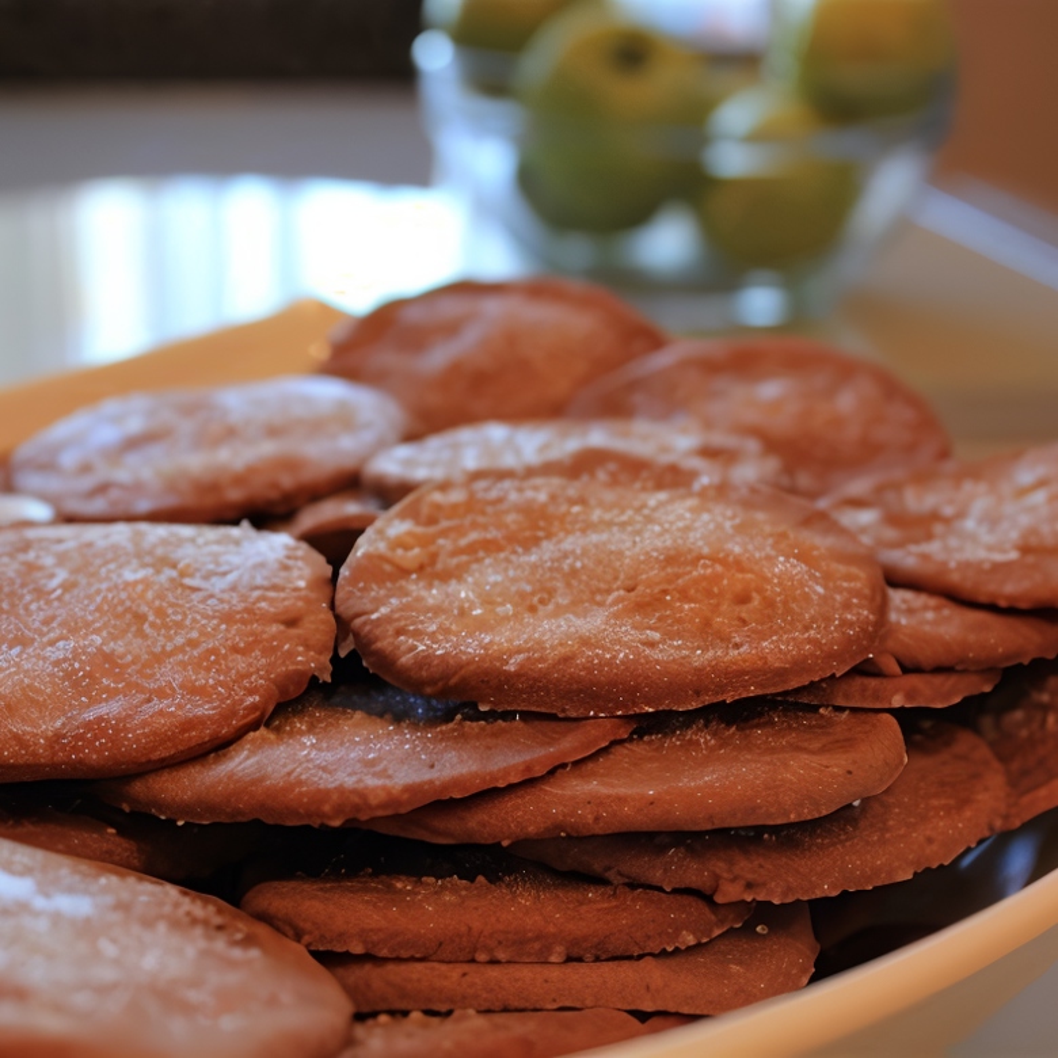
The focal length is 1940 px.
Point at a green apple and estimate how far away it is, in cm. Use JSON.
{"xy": [772, 182], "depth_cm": 76.2}
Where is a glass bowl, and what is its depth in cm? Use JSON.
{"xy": [677, 197], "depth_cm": 78.1}
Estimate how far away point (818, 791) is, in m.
0.478
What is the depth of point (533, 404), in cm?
65.2
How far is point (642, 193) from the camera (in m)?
0.777
